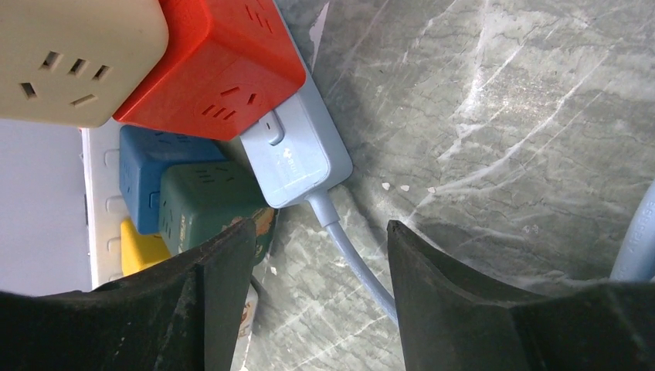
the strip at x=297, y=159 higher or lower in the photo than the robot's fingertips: higher
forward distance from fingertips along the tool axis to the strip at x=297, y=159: 32 millimeters
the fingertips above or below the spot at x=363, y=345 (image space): above
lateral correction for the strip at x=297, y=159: left
